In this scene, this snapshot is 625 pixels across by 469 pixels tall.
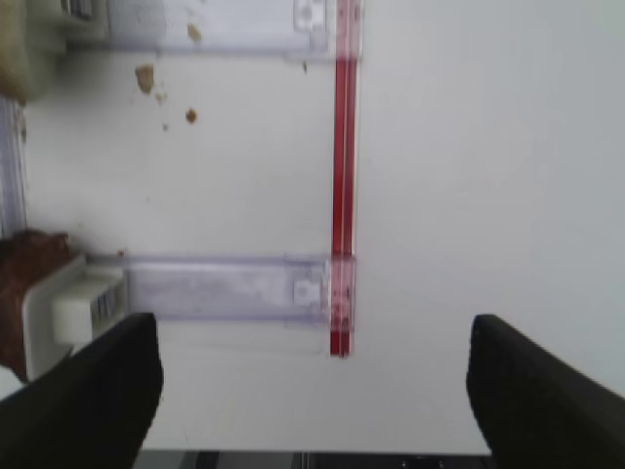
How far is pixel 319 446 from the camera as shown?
0.265 metres

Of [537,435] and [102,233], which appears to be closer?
[537,435]

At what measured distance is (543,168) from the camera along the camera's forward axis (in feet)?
0.780

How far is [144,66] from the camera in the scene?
8.92 inches

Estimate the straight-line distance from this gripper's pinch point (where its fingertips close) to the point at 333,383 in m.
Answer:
0.150

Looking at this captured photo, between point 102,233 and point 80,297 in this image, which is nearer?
point 80,297

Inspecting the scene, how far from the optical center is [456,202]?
0.240 meters

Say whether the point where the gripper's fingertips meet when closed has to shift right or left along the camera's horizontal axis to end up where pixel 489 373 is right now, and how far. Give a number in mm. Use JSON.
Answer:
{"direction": "right", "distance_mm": 39}

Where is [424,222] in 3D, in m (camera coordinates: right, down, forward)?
(0.055, 0.001, 0.242)

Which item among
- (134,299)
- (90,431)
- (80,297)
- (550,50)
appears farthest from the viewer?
(134,299)

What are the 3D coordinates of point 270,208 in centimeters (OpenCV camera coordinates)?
(-2.3, -0.6, 24.0)

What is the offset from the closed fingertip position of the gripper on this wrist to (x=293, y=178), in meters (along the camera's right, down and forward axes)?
(-0.011, -0.054, 0.118)

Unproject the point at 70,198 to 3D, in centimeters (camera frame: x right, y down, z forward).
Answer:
(-12.1, -1.0, 23.8)

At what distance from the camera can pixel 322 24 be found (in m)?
0.224

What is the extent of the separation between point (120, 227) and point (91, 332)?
56 millimetres

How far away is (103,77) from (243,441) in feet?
0.662

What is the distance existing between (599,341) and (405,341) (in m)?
0.102

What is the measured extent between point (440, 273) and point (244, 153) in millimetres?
117

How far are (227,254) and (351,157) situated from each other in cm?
8.0

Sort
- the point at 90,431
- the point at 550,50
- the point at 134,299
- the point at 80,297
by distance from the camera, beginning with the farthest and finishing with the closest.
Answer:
1. the point at 134,299
2. the point at 550,50
3. the point at 80,297
4. the point at 90,431

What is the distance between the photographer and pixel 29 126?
0.759ft

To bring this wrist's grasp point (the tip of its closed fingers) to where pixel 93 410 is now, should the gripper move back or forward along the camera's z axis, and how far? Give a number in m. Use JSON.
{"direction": "back", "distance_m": 0.032}

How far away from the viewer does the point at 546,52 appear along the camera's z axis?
227 mm

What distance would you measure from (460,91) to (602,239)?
106 mm

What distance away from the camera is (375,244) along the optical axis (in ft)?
0.801

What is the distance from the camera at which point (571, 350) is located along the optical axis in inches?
10.07

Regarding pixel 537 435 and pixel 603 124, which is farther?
pixel 603 124
